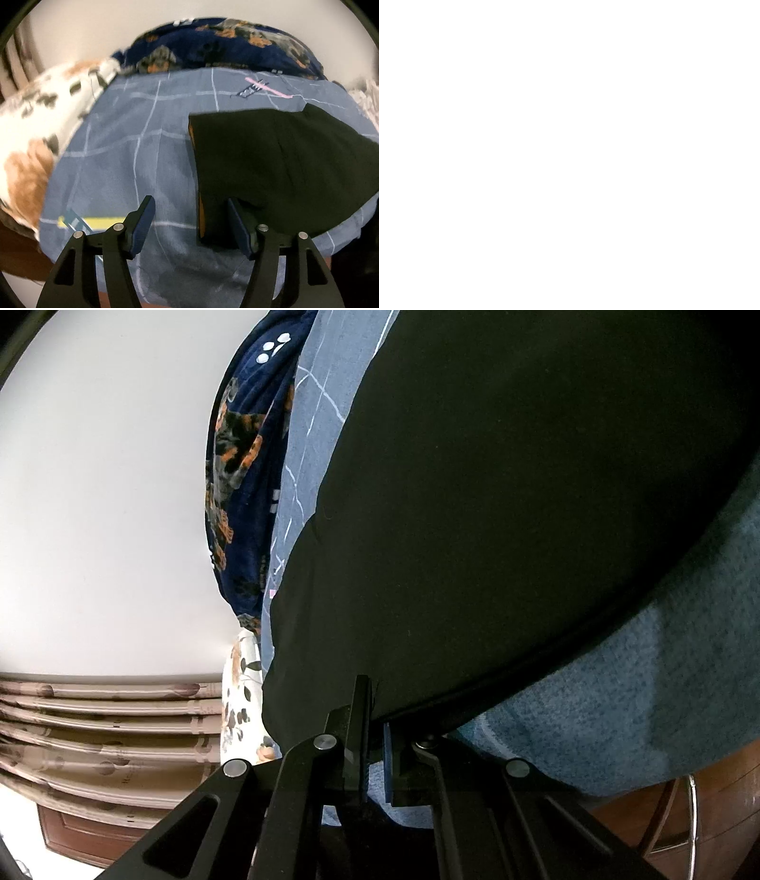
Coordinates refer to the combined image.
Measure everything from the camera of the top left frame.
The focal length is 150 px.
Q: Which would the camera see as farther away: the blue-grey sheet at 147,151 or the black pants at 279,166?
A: The blue-grey sheet.
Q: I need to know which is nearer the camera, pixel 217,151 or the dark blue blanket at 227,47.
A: Pixel 217,151.
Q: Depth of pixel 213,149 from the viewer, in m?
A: 0.166m.
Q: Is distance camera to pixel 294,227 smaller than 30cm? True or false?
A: True.
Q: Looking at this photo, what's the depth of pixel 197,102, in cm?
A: 26.9cm.
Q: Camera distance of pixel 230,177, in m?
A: 0.147m.
